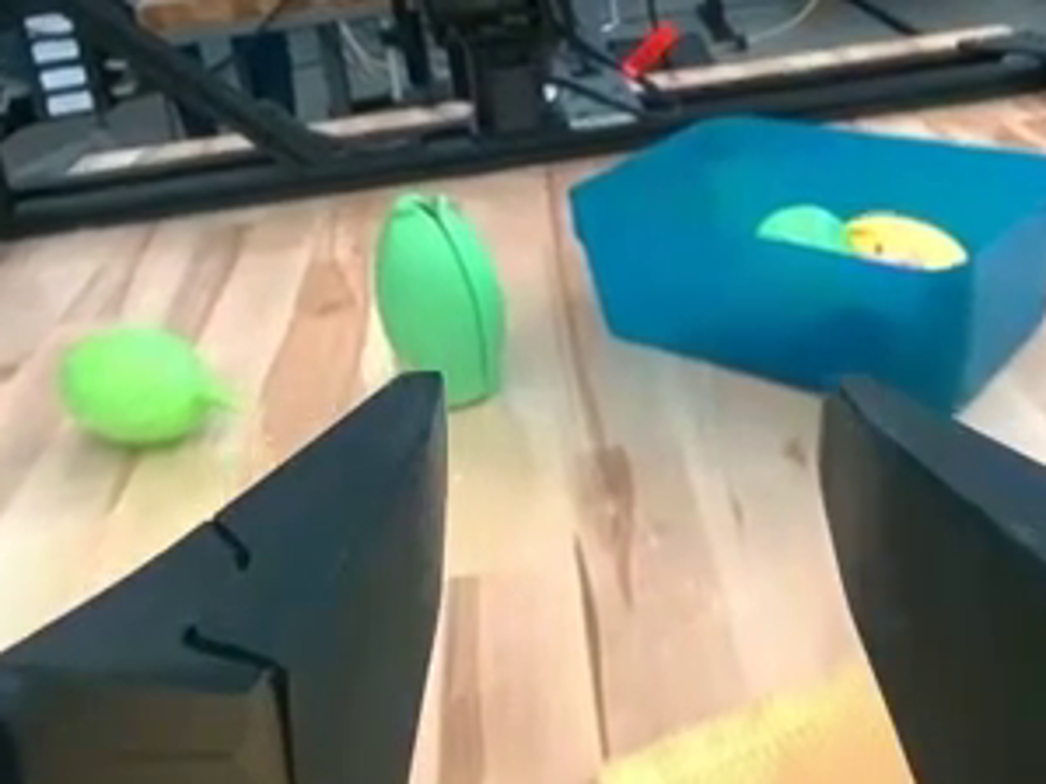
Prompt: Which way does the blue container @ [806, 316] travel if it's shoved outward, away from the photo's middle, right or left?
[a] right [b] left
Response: a

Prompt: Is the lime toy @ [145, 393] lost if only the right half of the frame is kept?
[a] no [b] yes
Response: b

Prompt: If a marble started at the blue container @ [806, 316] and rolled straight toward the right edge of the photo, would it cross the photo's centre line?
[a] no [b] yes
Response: a

